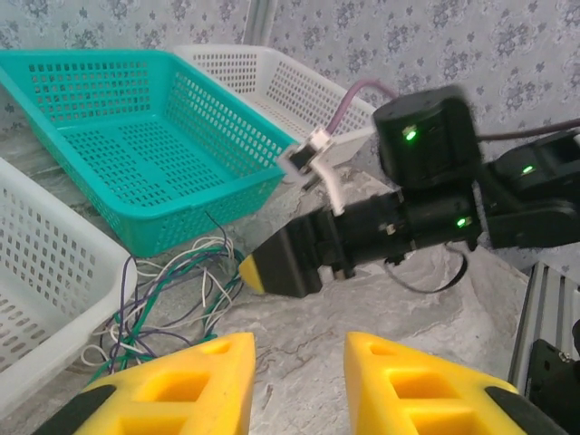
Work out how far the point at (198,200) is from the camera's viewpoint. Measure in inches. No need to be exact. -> 13
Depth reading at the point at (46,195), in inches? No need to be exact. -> 11
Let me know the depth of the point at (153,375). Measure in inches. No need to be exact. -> 3
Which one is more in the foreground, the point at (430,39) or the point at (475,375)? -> point at (475,375)
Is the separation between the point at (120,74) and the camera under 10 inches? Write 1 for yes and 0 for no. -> 0
